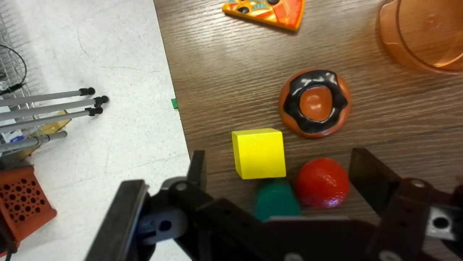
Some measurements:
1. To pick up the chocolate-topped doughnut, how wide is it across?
around 5.8 centimeters
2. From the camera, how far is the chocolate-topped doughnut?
around 22.0 centimeters
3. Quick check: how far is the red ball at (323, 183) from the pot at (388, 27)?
around 12.5 centimeters
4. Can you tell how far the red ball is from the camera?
around 21.7 centimeters
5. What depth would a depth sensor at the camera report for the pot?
around 19.0 centimeters
